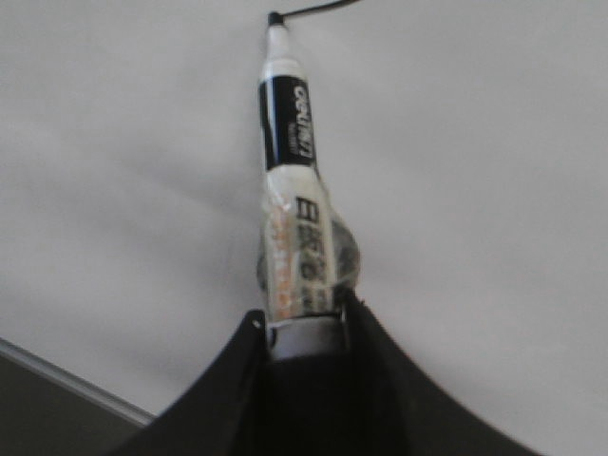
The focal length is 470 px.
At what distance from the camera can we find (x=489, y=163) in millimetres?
178

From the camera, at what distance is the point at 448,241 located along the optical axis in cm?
18.9

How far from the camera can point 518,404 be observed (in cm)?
20.1

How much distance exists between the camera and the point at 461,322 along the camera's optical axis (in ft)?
0.644

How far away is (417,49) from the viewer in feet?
0.567

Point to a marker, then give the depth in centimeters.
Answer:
(290, 142), 13.7 centimeters

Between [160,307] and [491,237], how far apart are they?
0.159m

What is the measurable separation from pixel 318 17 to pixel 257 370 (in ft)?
0.452

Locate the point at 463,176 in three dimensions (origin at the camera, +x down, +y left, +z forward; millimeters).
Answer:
(-16, -62, 181)

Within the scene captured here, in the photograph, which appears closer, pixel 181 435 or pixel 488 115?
pixel 181 435

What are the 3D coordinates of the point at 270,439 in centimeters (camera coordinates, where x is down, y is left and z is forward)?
(3.0, 0.4, 6.4)

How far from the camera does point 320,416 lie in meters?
0.096

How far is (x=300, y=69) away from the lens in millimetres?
157

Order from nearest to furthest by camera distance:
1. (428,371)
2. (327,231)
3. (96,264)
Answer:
(327,231)
(428,371)
(96,264)

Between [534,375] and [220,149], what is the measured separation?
161 millimetres

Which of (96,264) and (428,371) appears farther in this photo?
(96,264)

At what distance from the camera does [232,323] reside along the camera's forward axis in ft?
0.751

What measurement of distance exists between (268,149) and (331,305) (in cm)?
5.1
